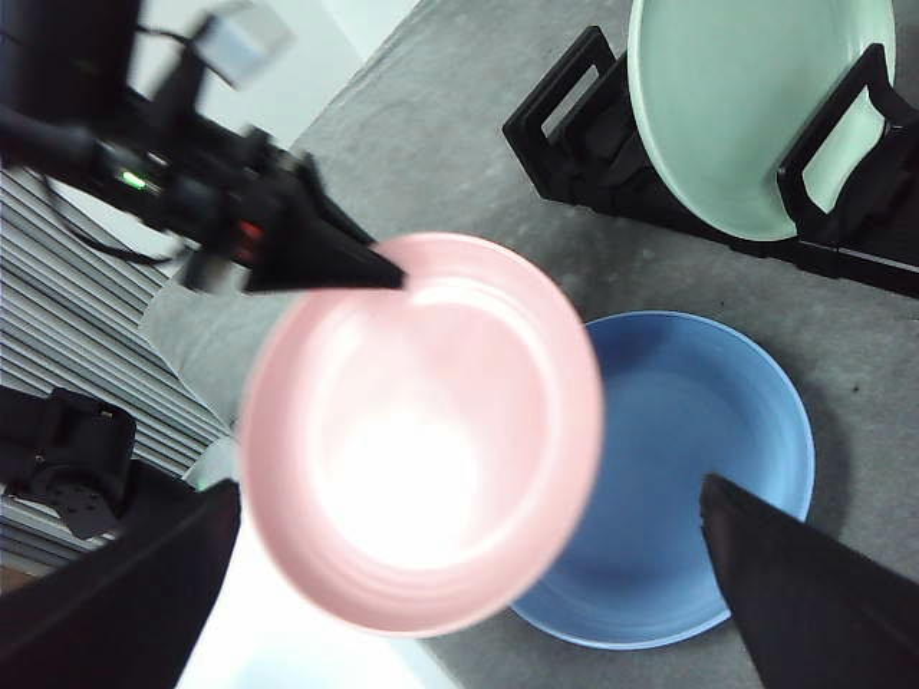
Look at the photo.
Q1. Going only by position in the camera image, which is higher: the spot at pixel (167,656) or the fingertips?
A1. The fingertips.

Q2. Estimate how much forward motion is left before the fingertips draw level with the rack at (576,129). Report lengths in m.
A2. 0.408 meters.

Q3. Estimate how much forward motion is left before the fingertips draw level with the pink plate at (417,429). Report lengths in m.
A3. 0.193 meters.

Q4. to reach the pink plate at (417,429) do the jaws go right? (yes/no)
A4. No.

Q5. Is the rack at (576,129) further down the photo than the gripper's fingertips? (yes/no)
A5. No.

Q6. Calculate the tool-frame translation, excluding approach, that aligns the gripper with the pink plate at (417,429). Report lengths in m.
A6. 0.029 meters left / 0.092 meters down.

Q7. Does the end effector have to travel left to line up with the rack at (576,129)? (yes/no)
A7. No.

